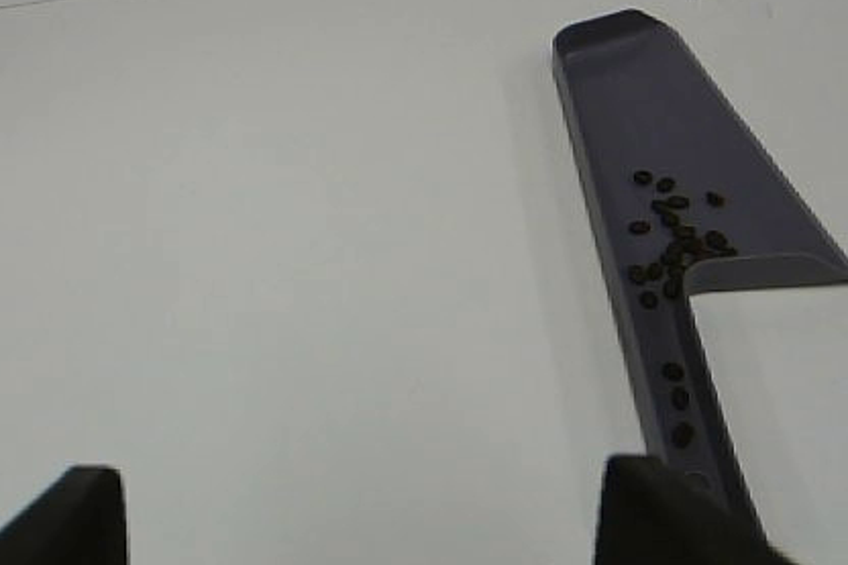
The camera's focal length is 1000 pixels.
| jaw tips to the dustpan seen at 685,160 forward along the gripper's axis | 40.6 cm. |
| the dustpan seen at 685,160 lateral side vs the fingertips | Right. |
